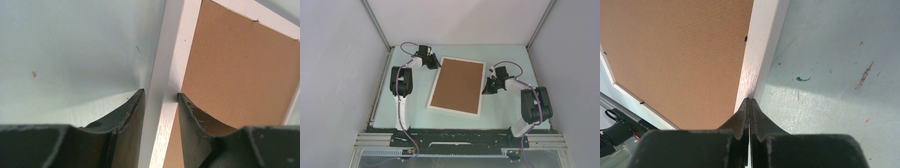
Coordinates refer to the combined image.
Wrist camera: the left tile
From the fingertips, how far forward (along the gripper axis) is the white rail at [174, 45]?
A: 2.7 cm B: 0.8 cm C: 1.4 cm D: 0.4 cm
Answer: A: 2.7 cm
how much distance between gripper fingers and the board at [241, 72]
A: 13.5 cm B: 24.9 cm
Answer: A: 13.5 cm
